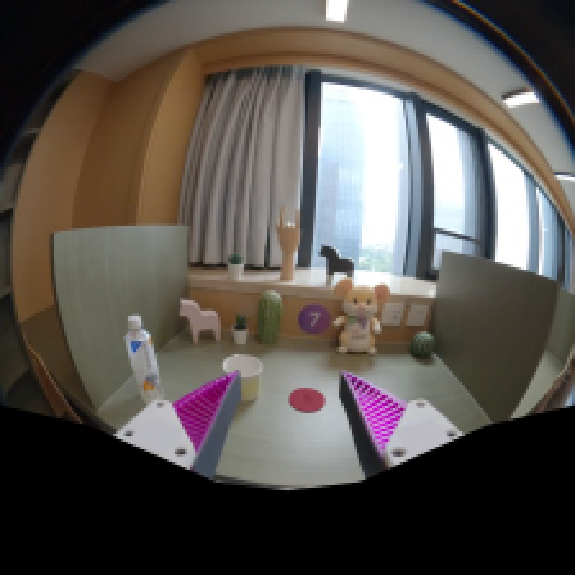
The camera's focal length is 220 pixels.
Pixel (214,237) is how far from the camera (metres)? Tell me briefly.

Looking through the camera, pixel (214,237) is about 1.017 m away.

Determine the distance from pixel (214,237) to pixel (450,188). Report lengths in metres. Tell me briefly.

Measured point to point, pixel (214,237) and pixel (450,188) are 1.629 m apart.

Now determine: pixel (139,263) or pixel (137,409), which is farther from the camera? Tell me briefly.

Between pixel (139,263) and pixel (137,409), the one lying at greater depth is pixel (139,263).

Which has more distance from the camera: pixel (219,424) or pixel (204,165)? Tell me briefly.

Between pixel (204,165) and pixel (219,424), the object deeper in the scene is pixel (204,165).

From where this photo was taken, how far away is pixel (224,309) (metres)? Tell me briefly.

In camera coordinates, pixel (224,309) has a depth of 0.849 m.

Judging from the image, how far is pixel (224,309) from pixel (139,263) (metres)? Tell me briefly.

The straight-line distance between pixel (224,309) and pixel (139,263) is 0.398 m.

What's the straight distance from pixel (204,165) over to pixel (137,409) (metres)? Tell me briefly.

The direct distance between pixel (204,165) and pixel (137,409) works out to 1.087 m.

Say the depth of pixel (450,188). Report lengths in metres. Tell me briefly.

From the viewpoint of this photo, pixel (450,188) is 1.197 m away.

